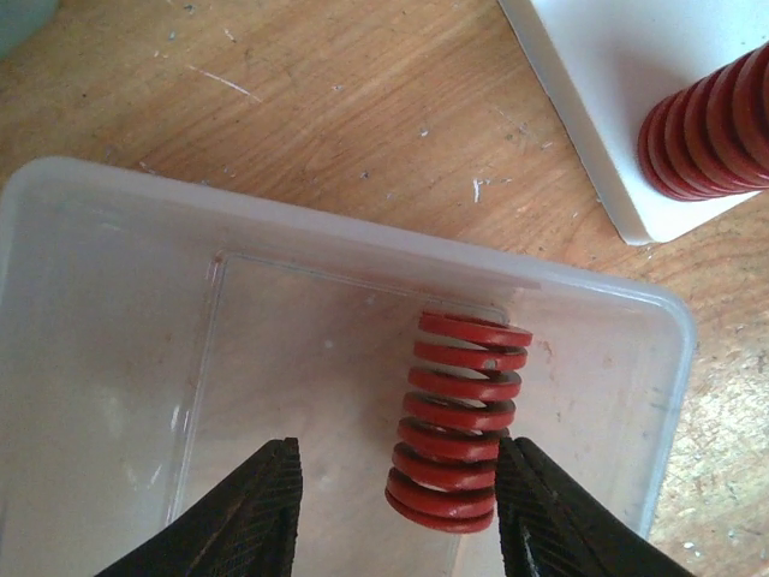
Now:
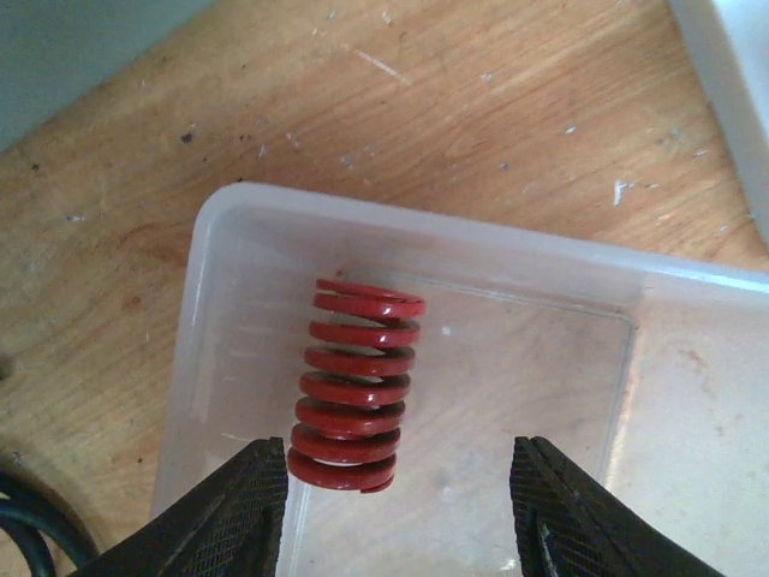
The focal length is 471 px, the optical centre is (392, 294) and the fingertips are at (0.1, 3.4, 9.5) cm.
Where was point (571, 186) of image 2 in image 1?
[432, 188]
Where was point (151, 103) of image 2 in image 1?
out of view
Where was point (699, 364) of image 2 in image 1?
[550, 355]
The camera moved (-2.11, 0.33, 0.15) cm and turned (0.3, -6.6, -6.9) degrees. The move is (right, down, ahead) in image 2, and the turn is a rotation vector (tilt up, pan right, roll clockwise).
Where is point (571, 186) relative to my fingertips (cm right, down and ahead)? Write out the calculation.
Match in image 1: (432, 188)
Lens distortion: small
Without the rotation = (432, 188) rotated by (-0.3, 6.6, 6.9) degrees = (500, 198)
Shift in x = 500 - 571 = -71 px
Pixels from centre = 500 - 392 = 108 px
Depth = (focal length · move right - pixels from centre · move ahead) / shift = (471 · (-2.11) - 108 · 0.15) / (-71) = (-993.81 - 16.2) / (-71) = -1010.01 / (-71) = 14.2 cm
Right of the camera = (x - centre x) · depth / focal length = (571 - 392) · 14.2 / 471 = 5.4 cm
Down from the camera = (y - centre y) · depth / focal length = (186 - 294) · 14.2 / 471 = -3.3 cm
From the fingertips = (right, down, depth) - fingertips = (5.4, -3.3, 14.2) - (0.1, 3.4, 9.5) = (5.3, -6.7, 4.7) cm
Would closing now pinch that exact spot? no
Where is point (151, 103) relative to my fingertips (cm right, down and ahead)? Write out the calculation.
Match in image 1: out of view, so can't triangulate
Depth ≈ 15.0 cm
Right of the camera ≈ -7.8 cm
Down from the camera ≈ -6.2 cm
From the fingertips = (right, down, depth) - fingertips = (-7.8, -6.2, 15.0) - (0.1, 3.4, 9.5) = (-7.9, -9.6, 5.5) cm
Would closing now pinch that exact spot? no
